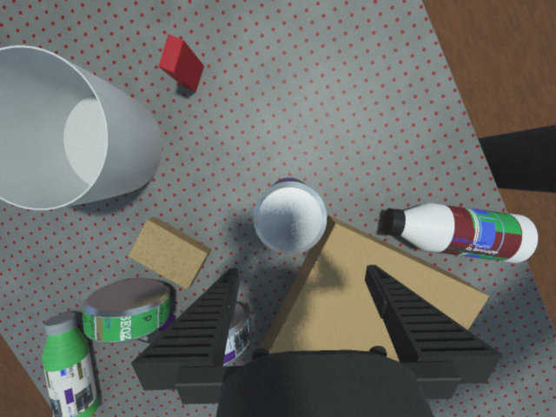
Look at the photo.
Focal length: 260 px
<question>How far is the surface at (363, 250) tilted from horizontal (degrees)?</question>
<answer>About 0 deg.</answer>
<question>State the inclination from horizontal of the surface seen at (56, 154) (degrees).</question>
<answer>About 85 deg.</answer>
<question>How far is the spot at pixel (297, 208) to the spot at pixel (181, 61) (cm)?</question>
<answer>About 18.8 centimetres.</answer>
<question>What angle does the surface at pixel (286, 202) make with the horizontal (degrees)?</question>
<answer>About 0 deg.</answer>
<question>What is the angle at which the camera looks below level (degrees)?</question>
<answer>About 82 deg.</answer>
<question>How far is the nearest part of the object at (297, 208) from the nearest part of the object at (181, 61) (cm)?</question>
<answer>About 13.9 centimetres.</answer>
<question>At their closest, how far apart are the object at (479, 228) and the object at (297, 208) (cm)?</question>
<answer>About 8.4 centimetres.</answer>
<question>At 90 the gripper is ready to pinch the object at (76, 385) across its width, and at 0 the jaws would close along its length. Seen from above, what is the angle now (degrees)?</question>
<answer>About 89 deg.</answer>
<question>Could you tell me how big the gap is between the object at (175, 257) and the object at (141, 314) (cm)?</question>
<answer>About 0.9 centimetres.</answer>
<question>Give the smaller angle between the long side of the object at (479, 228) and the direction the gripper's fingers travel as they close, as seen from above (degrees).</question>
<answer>About 9 deg.</answer>
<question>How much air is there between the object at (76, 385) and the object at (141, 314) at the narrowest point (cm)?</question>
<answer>About 5.0 centimetres.</answer>
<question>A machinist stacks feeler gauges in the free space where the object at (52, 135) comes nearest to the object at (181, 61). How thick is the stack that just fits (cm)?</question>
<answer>About 4.6 centimetres.</answer>
